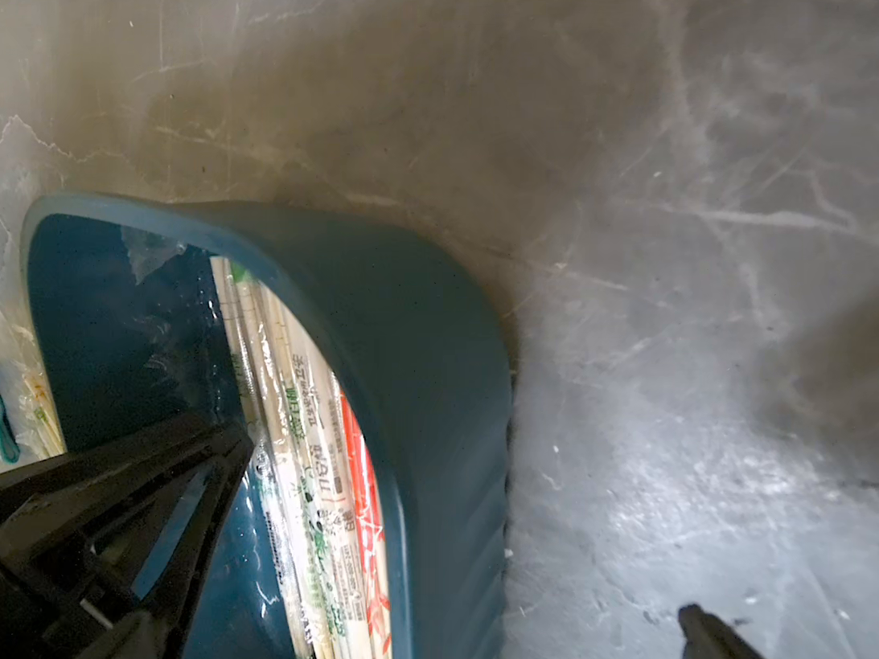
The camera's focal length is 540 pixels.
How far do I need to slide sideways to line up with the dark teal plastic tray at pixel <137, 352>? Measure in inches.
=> That's 4.2 in left.
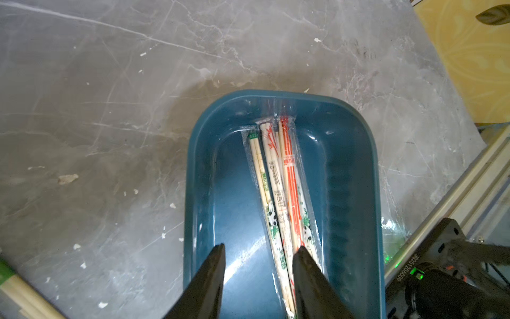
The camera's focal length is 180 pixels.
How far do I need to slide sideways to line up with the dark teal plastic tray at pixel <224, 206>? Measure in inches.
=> That's 1.3 in left.
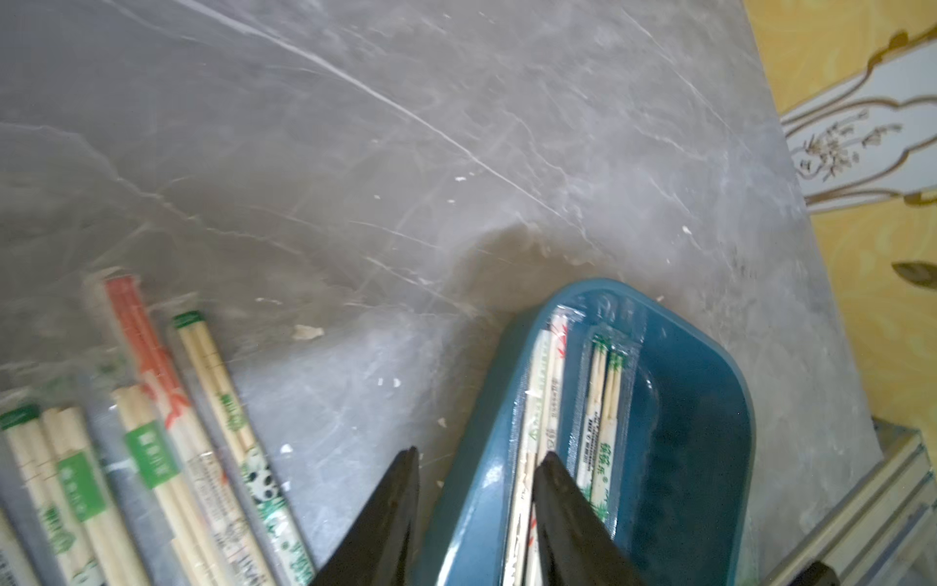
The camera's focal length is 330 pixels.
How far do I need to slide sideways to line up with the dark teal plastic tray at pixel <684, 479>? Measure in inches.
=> That's 5.5 in right.
